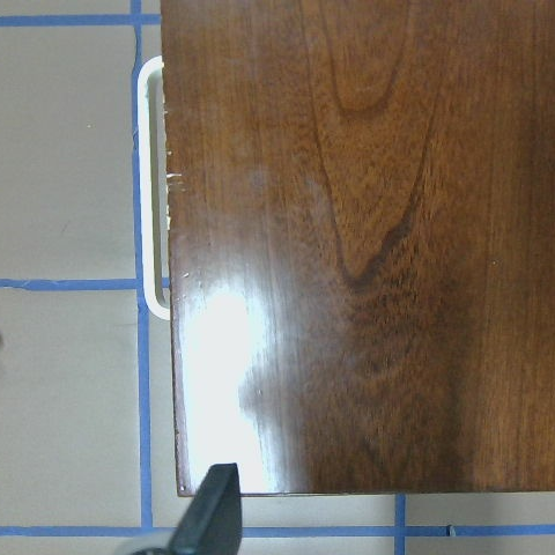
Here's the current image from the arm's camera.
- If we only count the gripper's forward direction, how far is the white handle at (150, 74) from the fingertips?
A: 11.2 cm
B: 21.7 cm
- B
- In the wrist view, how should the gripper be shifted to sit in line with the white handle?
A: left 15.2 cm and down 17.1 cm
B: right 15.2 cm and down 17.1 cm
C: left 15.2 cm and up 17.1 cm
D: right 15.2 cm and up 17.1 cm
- C
